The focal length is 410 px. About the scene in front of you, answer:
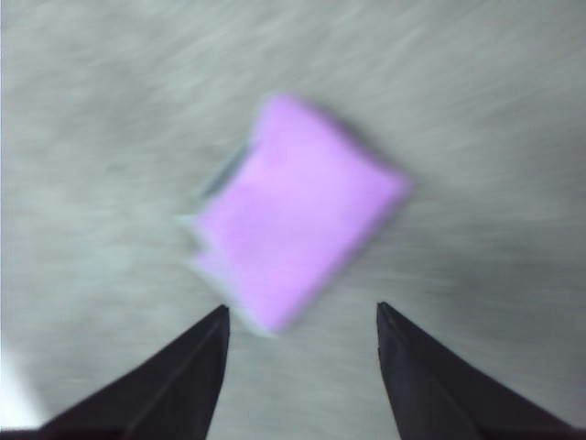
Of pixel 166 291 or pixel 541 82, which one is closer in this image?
pixel 541 82

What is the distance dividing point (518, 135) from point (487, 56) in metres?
0.065

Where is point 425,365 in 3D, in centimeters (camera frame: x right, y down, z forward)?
(2.6, 3.1, 8.7)

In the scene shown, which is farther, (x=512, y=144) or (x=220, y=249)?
(x=220, y=249)

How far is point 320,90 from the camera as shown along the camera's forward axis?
0.332 m

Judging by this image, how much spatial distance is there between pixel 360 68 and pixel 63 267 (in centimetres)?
30.8

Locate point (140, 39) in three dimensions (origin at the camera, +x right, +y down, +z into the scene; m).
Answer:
(-0.167, -0.187, 0.435)

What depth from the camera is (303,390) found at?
0.262 m

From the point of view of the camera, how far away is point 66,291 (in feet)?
1.185

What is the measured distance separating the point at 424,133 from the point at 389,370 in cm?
21.5

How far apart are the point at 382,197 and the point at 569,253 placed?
0.359 feet

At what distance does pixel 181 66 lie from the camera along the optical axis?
400mm

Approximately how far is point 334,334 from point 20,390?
0.274 metres

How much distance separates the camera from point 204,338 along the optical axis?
10.1 cm

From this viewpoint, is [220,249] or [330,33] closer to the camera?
[220,249]

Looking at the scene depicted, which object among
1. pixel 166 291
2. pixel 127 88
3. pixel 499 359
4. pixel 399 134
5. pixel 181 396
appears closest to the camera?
pixel 181 396

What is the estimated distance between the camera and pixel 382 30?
0.328 meters

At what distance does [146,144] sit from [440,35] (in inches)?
10.46

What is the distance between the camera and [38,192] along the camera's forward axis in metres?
0.416

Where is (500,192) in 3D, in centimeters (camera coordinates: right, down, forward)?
(12.4, -1.7, 25.8)

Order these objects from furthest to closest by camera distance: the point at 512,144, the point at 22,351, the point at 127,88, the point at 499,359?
the point at 127,88, the point at 22,351, the point at 512,144, the point at 499,359

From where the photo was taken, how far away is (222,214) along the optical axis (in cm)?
31.6

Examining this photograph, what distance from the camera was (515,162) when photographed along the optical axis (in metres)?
0.261
